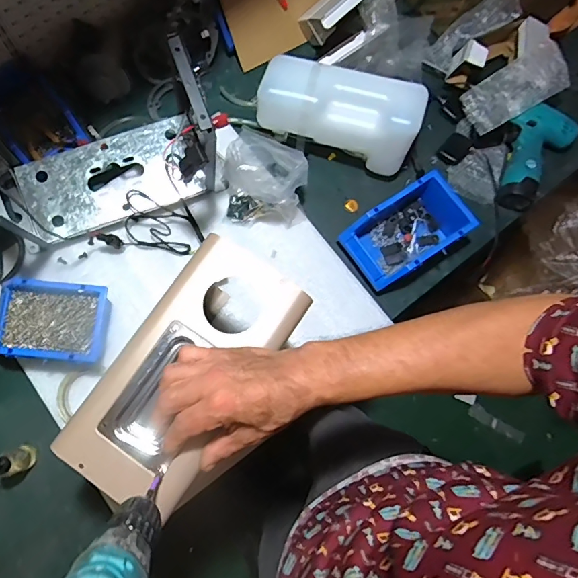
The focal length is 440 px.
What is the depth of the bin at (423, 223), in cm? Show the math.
Opposite edges: (355, 265), (459, 196)
Actual span ≈ 20.6 cm
Span in pixels = √((459 − 355)² + (265 − 196)²) = 125 px
Depth = focal length × actual span ÷ span in pixels = 440 × 20.6 ÷ 125 = 72.5 cm
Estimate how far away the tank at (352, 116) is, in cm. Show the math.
Opposite edges: (257, 93), (419, 133)
Actual span ≈ 28.0 cm
Span in pixels = √((419 − 257)² + (133 − 93)²) = 167 px
Depth = focal length × actual span ÷ span in pixels = 440 × 28.0 ÷ 167 = 73.8 cm
